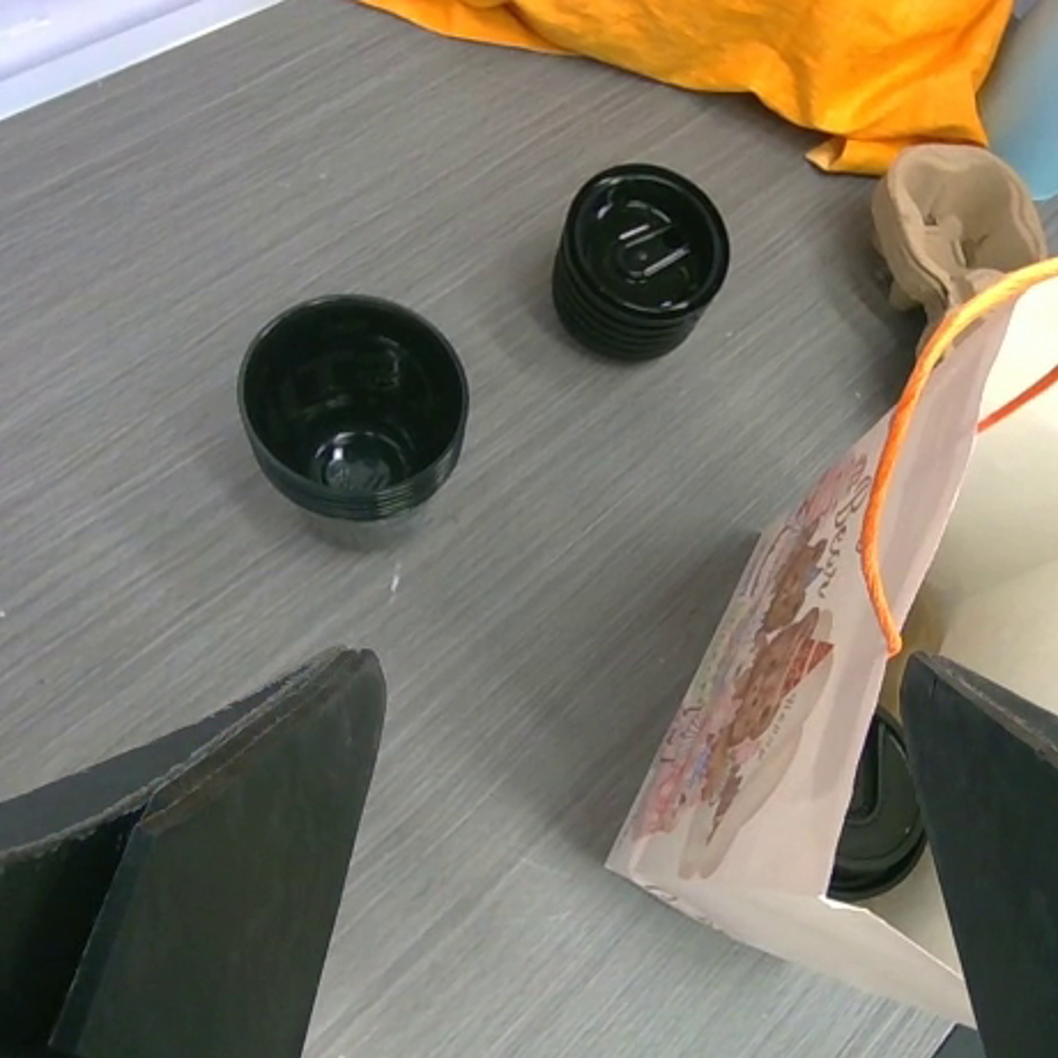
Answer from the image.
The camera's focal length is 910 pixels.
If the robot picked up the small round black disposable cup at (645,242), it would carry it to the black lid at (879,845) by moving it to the right in the frame.
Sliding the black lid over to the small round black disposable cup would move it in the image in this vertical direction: up.
